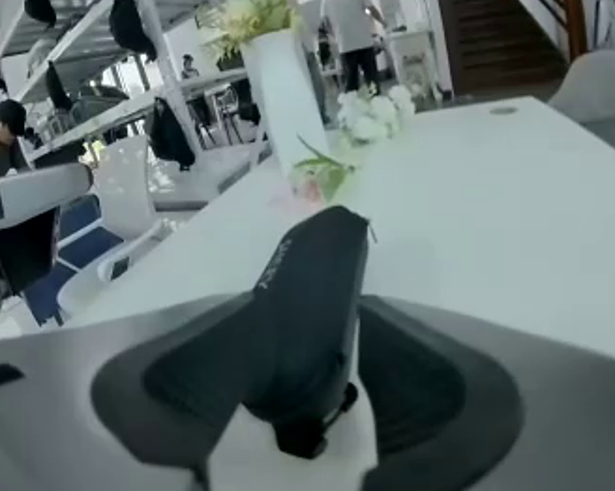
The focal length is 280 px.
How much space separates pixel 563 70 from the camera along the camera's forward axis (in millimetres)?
1961

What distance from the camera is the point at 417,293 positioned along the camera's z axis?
216mm

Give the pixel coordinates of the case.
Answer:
(312, 291)

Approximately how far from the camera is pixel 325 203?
369mm

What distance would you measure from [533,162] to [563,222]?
0.440ft

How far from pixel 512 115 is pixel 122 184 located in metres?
1.31

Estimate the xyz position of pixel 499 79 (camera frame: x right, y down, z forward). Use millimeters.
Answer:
(2101, -1639, 2302)

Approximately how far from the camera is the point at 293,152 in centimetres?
43.9

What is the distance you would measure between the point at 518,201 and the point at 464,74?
10.605ft

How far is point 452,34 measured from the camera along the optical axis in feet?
6.86

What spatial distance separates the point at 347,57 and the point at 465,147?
2.61m

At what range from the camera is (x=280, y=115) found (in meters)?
0.41

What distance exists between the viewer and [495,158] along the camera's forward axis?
33.6 cm

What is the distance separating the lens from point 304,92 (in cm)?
40.0

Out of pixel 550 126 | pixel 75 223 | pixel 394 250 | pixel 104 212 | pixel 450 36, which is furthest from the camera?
pixel 450 36

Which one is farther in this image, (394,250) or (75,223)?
(75,223)

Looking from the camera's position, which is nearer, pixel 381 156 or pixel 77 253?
pixel 381 156

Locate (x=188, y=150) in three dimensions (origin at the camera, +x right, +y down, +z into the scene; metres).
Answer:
(-0.434, -0.321, 0.934)
